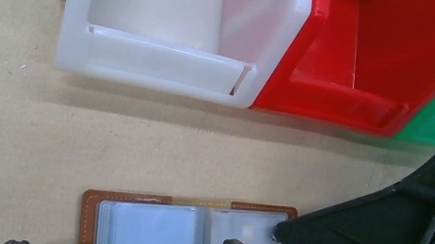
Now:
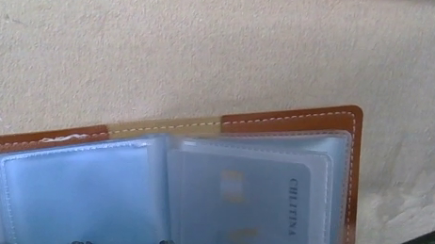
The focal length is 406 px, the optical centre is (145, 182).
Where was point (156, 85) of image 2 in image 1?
[185, 179]
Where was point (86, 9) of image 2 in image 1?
[152, 133]
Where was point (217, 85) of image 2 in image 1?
[218, 183]
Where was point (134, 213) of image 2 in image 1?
out of view
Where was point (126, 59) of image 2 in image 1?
[170, 163]
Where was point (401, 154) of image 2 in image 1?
hidden
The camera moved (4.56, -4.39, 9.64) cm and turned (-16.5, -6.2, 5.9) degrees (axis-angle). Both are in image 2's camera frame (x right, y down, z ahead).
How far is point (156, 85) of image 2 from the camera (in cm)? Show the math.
Match in image 1: (185, 179)
Lens distortion: small
Without the rotation = (185, 179) rotated by (16.5, 6.2, -5.9) degrees = (226, 51)
Disparity in x = 226 - 156 = 70 px
Pixels from centre = 226 - 145 = 81 px
Depth = (focal length * move right - pixels from centre * move ahead) / disparity = (406 * 4.56 - 81 * 9.64) / 70 = (1851.36 - 780.84) / 70 = 1070.52 / 70 = 15.3 cm
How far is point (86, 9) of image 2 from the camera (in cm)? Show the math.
Match in image 1: (152, 133)
Lens distortion: small
Without the rotation = (152, 133) rotated by (16.5, 6.2, -5.9) degrees = (187, 3)
Disparity in x = 187 - 86 = 101 px
Pixels from centre = 187 - 145 = 42 px
Depth = (focal length * move right - pixels from centre * move ahead) / disparity = (406 * 4.56 - 42 * 9.64) / 101 = (1851.36 - 404.88) / 101 = 1446.48 / 101 = 14.3 cm
